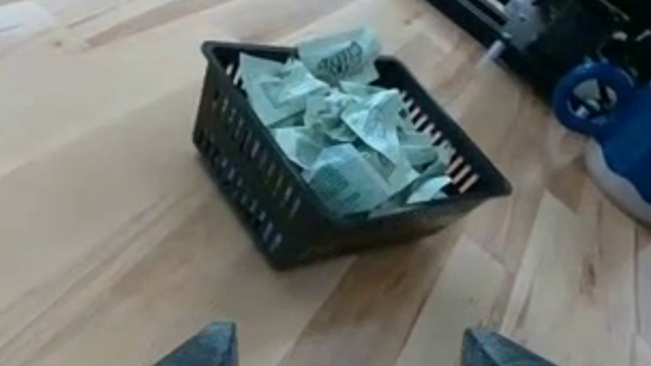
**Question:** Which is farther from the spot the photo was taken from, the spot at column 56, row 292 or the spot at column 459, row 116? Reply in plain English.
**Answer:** When the spot at column 56, row 292 and the spot at column 459, row 116 are compared by camera distance, the farther is the spot at column 459, row 116.

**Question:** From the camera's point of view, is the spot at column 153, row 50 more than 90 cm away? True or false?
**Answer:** false

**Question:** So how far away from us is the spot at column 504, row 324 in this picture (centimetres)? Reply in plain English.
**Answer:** Seen from the camera, the spot at column 504, row 324 lies at a depth of 38 cm.

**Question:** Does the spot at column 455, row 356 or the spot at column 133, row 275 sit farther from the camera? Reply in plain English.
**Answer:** Given the spot at column 455, row 356 and the spot at column 133, row 275, the farther one from the lens is the spot at column 455, row 356.

